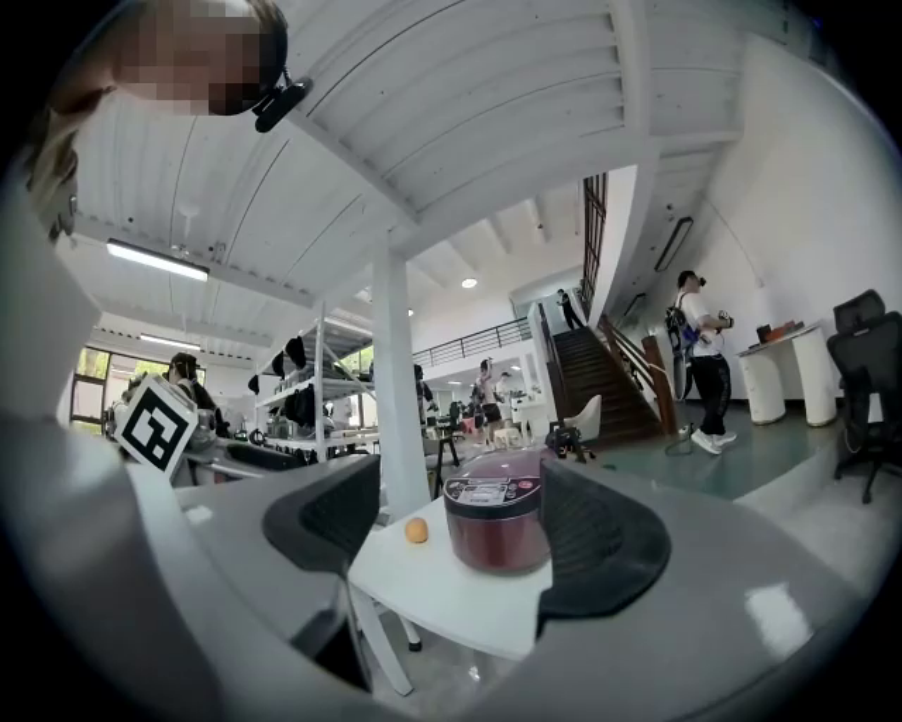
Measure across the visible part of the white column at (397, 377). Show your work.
Real span ≈ 29.2 cm
Edge pixels: (375, 380), (413, 376)
Span in the image = √((413 − 375)² + (380 − 376)²) = 38 px
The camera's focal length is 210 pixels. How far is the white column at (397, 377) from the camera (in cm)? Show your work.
Depth = focal length × real span ÷ span in the image = 210 × 29.2 ÷ 38 = 161.4 cm
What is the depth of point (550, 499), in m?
0.08
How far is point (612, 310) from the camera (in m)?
4.12
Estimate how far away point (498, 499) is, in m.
0.32
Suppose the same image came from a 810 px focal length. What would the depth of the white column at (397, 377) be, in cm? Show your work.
Depth = focal length × real span ÷ span in the image = 810 × 29.2 ÷ 38 = 622.4 cm
